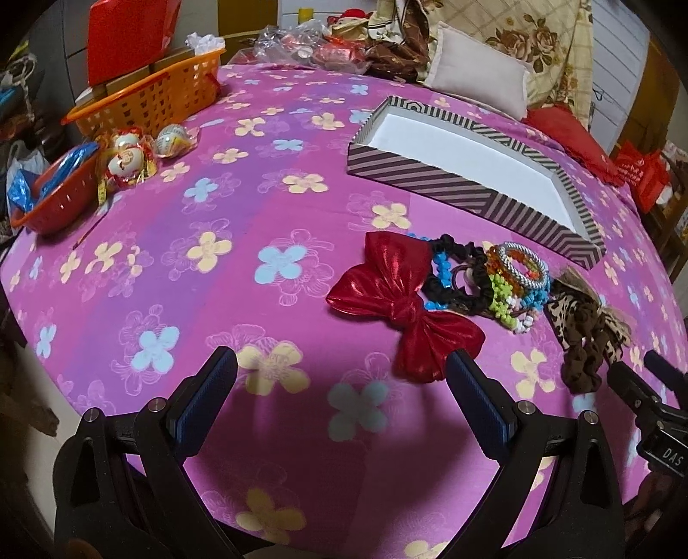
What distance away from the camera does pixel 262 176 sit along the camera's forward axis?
25.3 cm

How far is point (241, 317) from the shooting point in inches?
6.45

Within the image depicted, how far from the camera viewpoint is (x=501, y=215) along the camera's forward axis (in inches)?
8.99

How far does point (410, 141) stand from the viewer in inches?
12.59

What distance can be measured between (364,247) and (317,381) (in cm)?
9.6

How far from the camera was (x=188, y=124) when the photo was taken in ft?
1.13

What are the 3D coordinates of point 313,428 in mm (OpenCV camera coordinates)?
(-15, 81, 129)

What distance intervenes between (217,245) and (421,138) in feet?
1.02

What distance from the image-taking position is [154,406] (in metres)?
0.06

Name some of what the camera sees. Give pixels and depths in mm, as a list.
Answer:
- shiny red bow (400, 310): 155 mm
- black scrunchie (456, 275): 197 mm
- orange basket (146, 99): 240 mm

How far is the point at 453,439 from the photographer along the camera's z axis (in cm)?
12.8

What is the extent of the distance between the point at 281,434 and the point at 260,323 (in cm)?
7.1

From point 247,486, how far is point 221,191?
24.8cm

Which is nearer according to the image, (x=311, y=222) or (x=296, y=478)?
(x=296, y=478)

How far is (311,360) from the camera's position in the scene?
15.2 centimetres

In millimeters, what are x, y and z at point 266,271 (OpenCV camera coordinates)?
(-53, -7, 186)

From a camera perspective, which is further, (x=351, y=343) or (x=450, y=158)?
(x=450, y=158)

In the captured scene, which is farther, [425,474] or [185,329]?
[185,329]
